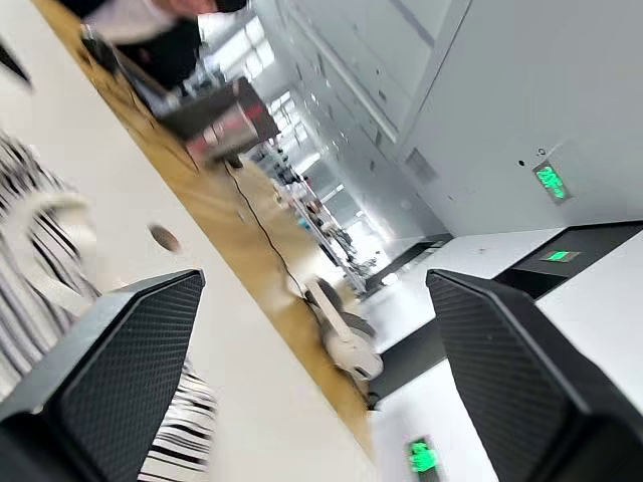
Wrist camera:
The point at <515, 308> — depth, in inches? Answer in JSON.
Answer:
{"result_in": 2.6}
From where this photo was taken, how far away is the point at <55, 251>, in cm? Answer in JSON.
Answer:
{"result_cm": 24.5}
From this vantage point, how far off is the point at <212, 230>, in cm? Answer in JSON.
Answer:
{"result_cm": 57.0}
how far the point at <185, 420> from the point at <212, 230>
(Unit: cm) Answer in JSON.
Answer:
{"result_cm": 39.1}
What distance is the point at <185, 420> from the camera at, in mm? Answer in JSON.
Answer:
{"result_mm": 235}
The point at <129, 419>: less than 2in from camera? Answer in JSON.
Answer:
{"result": false}
